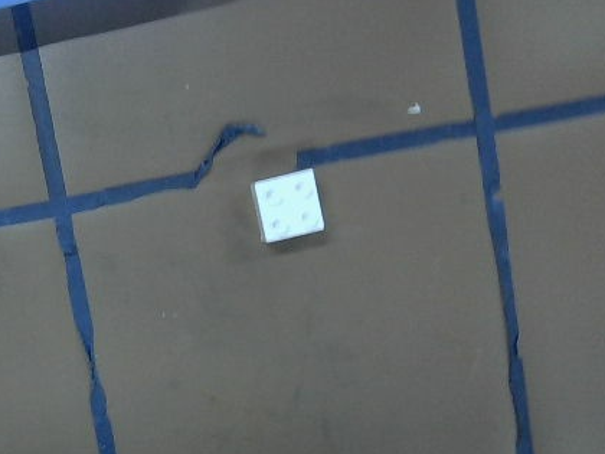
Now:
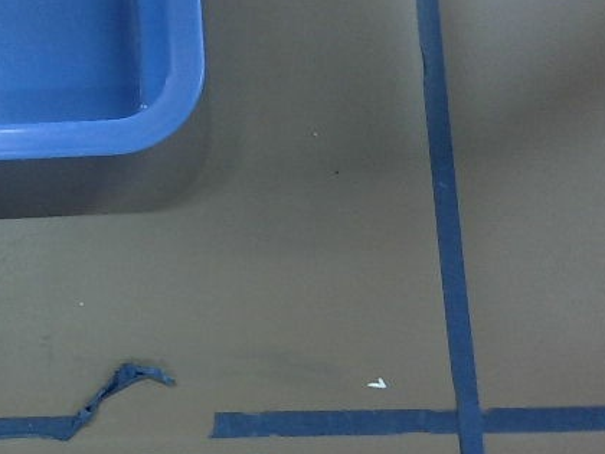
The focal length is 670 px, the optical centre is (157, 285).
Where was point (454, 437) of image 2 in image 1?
[473, 139]
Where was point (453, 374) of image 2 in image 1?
[470, 92]
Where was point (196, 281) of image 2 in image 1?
[270, 54]
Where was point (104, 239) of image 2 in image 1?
[195, 33]
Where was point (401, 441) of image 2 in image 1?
[435, 149]
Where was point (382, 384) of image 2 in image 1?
[417, 108]
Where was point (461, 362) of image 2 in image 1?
[477, 82]
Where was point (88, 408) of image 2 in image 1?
[206, 162]
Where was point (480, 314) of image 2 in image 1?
[489, 43]
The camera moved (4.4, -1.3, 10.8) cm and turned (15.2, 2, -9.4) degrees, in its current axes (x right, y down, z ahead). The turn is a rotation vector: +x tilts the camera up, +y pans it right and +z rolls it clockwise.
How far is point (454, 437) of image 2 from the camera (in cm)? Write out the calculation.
Same point in image 1: (473, 139)
Lens distortion: small
Corrected for the turn = (473, 139) rotated by (-15.2, -2, 9.4) degrees = (446, 369)
Disparity in y = 369 - 437 = -68 px
Pixels from centre = 369 - 285 = 84 px
Depth = (focal length × move down - pixels from centre × move ahead) / disparity = (670 × (-1.3) - 84 × 10.8) / (-68) = (-871 - 907.2) / (-68) = -1778.2 / (-68) = 26.2 cm
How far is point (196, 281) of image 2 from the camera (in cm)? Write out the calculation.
Same point in image 1: (270, 54)
Lens distortion: small
Corrected for the turn = (270, 54) rotated by (-15.2, -2, 9.4) degrees = (261, 258)
Disparity in x = 261 - 196 = 65 px
Pixels from centre = 261 - 157 = 104 px
Depth = (focal length × move right - pixels from centre × move ahead) / disparity = (670 × 4.4 - 104 × 10.8) / 65 = (2948 - 1123.2) / 65 = 1824.8 / 65 = 28.1 cm
